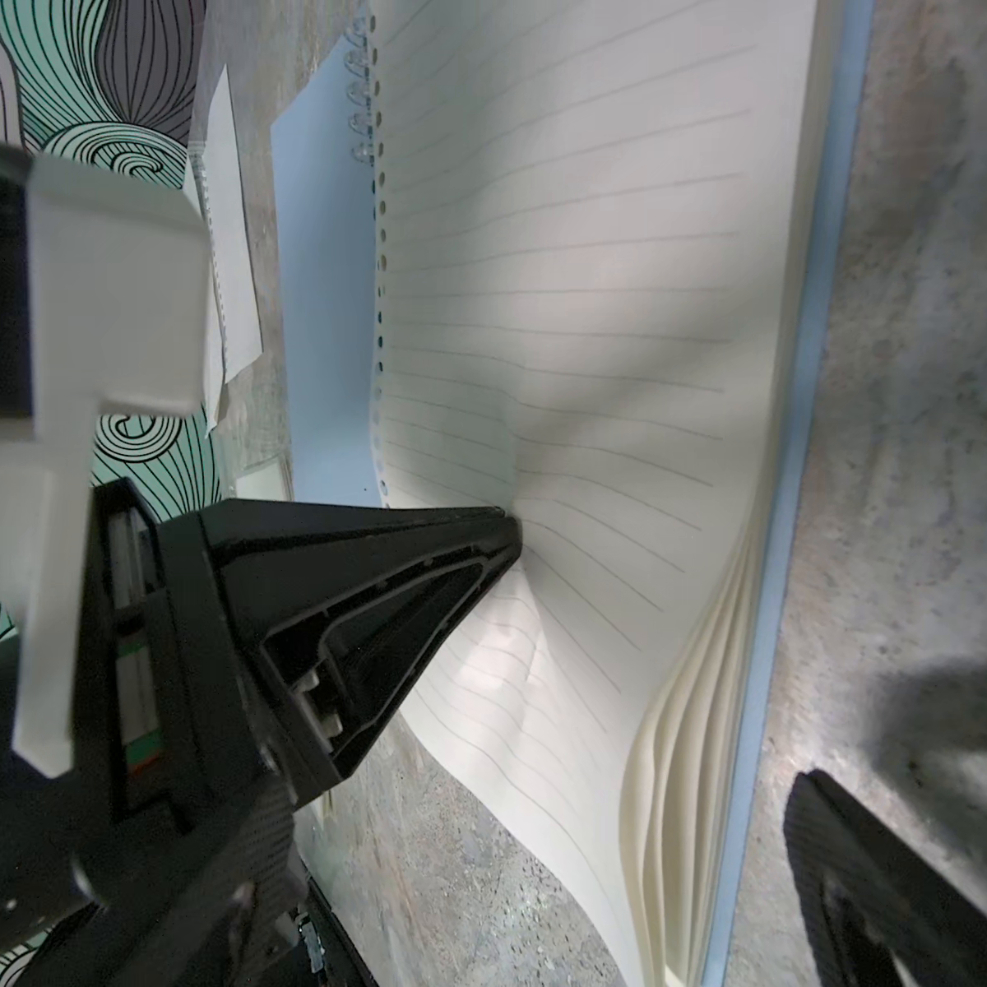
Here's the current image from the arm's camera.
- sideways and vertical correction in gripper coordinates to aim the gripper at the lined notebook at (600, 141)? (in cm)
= right by 2 and up by 10
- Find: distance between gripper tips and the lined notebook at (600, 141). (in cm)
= 13
